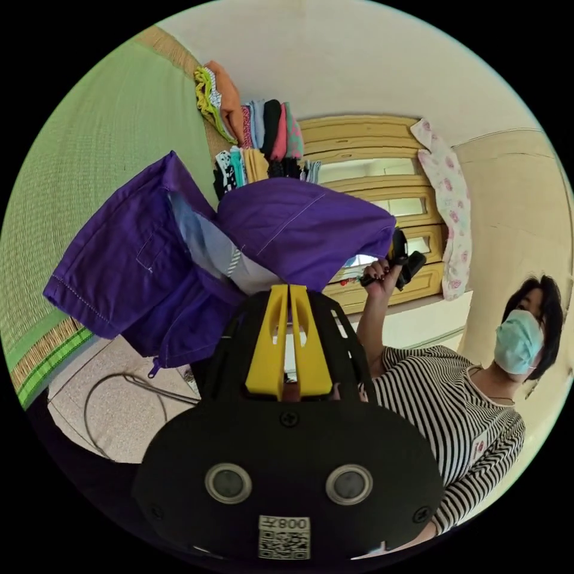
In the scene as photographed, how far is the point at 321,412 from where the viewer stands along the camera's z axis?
0.158 ft

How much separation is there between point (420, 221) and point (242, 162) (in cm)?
139.4

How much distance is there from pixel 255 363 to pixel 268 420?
0.028 meters

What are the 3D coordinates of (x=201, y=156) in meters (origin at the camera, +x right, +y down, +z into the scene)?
(-0.259, -0.397, 0.354)

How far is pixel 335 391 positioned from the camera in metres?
0.061

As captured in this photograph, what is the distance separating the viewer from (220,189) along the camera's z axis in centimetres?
44.7

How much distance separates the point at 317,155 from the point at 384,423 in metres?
1.459

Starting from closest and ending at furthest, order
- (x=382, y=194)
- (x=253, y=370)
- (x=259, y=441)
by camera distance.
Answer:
(x=259, y=441) < (x=253, y=370) < (x=382, y=194)

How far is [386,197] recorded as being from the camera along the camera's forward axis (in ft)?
3.403

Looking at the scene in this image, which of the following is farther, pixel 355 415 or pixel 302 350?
pixel 302 350

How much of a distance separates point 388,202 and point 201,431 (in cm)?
149.6

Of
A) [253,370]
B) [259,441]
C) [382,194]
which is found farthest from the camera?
[382,194]

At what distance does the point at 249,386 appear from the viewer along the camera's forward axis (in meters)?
0.062

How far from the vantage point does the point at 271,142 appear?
68.9 cm

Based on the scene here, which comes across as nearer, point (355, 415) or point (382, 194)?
point (355, 415)

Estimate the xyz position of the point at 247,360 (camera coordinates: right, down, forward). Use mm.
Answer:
(-19, 31, 71)

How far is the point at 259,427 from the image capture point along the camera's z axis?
0.044 m

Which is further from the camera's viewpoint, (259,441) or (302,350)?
(302,350)

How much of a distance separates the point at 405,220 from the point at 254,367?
1.502 meters

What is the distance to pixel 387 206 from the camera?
3.541 ft

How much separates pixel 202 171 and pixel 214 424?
551mm

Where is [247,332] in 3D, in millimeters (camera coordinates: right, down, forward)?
(-21, 21, 84)

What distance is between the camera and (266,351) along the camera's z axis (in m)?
0.076
